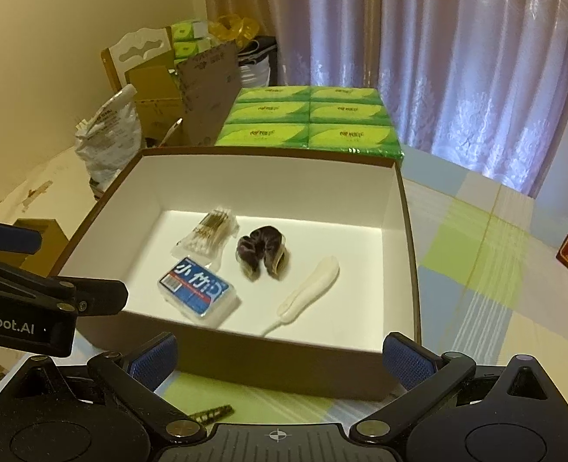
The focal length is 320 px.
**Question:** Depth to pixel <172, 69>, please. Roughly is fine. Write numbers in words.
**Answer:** One hundred eleven centimetres

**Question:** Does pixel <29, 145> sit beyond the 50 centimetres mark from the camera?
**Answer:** Yes

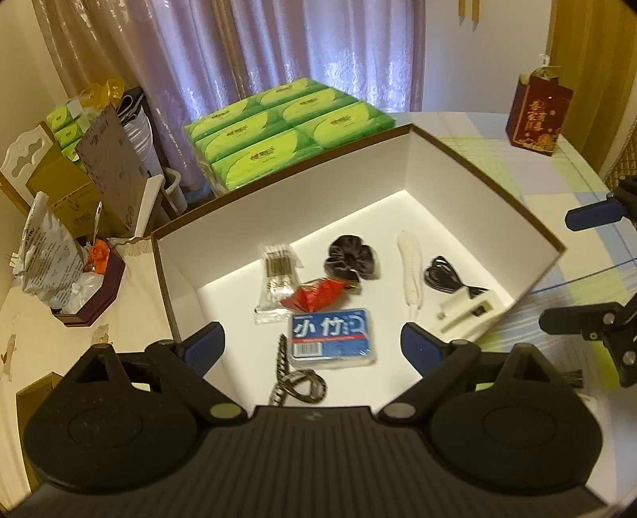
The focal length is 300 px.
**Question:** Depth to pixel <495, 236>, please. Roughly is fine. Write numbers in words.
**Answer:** Thirty centimetres

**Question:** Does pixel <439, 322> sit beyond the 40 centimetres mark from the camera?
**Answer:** No

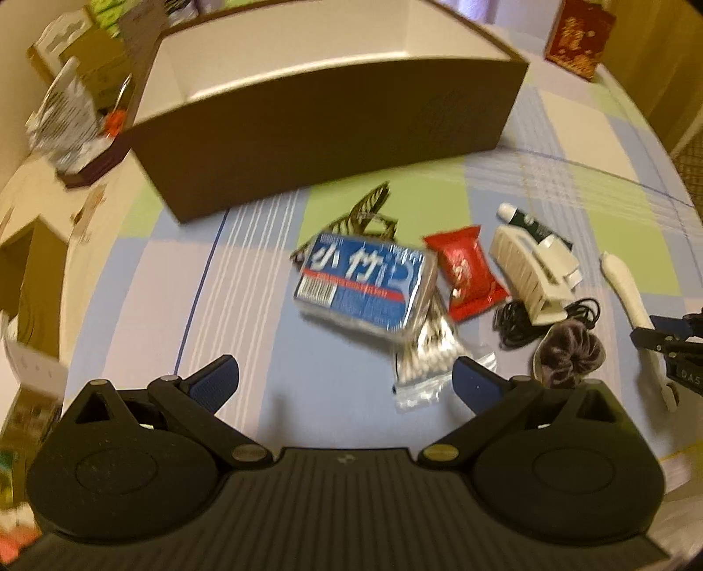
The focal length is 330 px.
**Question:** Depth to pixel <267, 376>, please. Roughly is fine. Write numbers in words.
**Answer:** Twenty-two centimetres

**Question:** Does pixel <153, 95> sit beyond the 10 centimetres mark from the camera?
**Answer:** Yes

